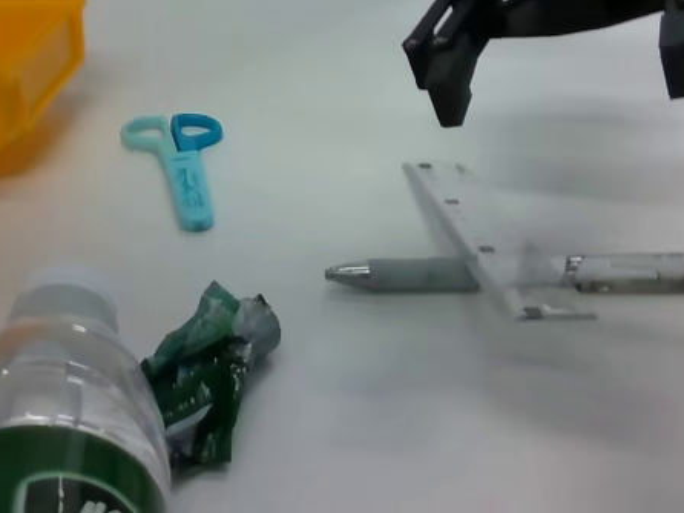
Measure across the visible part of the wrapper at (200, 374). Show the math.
Physical size: about 2.9 cm
Edges: (152, 355), (243, 392)
Size in pixels = sqrt((243 - 152)^2 + (392 - 355)^2) = 98 px
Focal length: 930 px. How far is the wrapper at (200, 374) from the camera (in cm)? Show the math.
Distance = focal length * physical size / size in pixels = 930 * 2.9 / 98 = 27.5 cm
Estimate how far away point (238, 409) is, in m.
0.277
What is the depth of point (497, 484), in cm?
26.3
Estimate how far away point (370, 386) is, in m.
0.304
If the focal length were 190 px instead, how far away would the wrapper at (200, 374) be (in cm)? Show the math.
Distance = focal length * physical size / size in pixels = 190 * 2.9 / 98 = 5.6 cm
